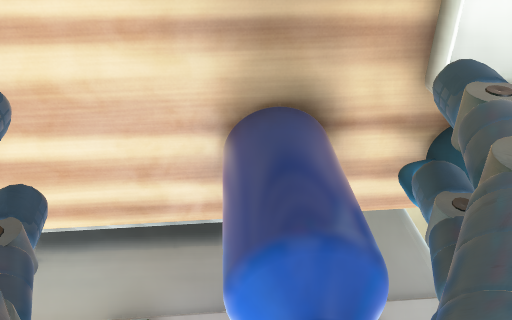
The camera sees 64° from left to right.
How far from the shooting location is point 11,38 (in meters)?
0.282

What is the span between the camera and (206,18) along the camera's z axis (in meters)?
0.284

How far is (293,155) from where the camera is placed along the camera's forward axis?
25.5 centimetres

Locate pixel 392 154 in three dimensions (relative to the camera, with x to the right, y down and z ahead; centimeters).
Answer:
(11.9, -0.5, 35.5)

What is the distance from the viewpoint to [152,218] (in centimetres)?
37.5

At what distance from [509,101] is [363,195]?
0.286 m

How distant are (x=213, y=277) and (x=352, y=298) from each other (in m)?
0.295

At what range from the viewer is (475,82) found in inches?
4.32

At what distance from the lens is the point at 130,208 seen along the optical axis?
0.366m

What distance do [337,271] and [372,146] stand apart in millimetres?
183

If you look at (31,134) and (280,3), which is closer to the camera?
(280,3)

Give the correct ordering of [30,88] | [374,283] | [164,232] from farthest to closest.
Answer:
[164,232] → [30,88] → [374,283]

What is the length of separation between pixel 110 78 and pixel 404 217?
41.9cm

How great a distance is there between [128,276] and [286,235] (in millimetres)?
326

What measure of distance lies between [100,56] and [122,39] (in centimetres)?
2.1

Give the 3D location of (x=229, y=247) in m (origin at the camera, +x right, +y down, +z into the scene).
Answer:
(-0.014, 0.048, 0.222)

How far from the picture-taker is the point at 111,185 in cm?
35.2

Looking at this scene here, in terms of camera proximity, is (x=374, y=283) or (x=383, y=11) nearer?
(x=374, y=283)

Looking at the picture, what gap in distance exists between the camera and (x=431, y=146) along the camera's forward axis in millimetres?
346

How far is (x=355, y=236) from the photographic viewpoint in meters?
0.201

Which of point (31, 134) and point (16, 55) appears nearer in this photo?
point (16, 55)

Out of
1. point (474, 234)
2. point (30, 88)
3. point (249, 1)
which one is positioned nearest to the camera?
point (474, 234)

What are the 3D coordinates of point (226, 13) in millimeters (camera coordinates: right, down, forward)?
(-20, -102, 283)
